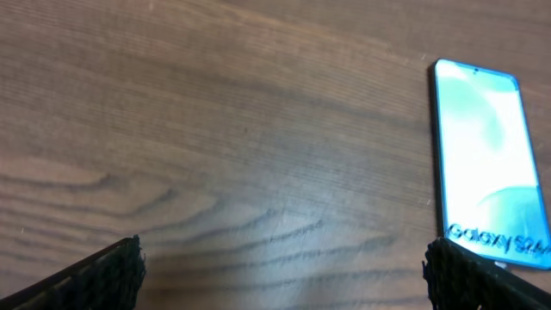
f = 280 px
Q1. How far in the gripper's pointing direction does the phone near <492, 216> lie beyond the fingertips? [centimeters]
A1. 7.9 centimeters

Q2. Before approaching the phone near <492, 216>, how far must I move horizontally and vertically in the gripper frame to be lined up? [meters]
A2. Right 0.147 meters, down 0.047 meters

